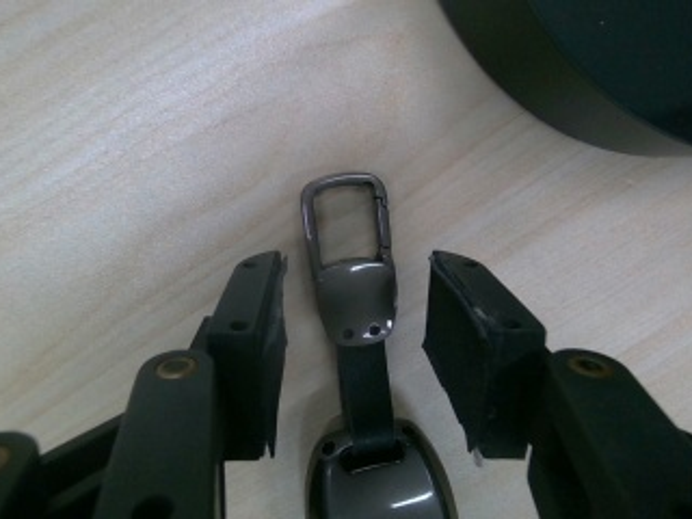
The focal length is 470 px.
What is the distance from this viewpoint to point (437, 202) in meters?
0.123

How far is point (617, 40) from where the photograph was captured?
0.121 metres

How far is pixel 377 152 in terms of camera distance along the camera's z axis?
118 millimetres

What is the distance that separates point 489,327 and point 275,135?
68 millimetres

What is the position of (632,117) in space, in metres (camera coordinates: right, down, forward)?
(0.056, -0.028, 0.096)

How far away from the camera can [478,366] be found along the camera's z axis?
0.253 feet

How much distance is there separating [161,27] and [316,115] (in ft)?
0.133

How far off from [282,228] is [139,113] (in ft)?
0.141

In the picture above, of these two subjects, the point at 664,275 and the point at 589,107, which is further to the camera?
the point at 664,275

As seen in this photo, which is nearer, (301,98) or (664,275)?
(301,98)

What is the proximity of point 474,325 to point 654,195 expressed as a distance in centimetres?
8.9

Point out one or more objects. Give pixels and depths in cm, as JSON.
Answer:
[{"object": "rectangular carabiner clip", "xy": [349, 217], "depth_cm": 12.0}, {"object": "key fob", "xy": [362, 357], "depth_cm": 11.9}]

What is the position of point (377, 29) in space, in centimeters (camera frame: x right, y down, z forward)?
(0.7, -5.4, 11.2)

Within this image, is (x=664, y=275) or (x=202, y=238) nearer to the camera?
(x=202, y=238)

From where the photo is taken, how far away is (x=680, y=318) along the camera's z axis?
14.4 cm

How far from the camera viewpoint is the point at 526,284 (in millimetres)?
133

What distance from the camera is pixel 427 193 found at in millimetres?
122

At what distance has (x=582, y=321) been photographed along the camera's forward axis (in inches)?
5.46
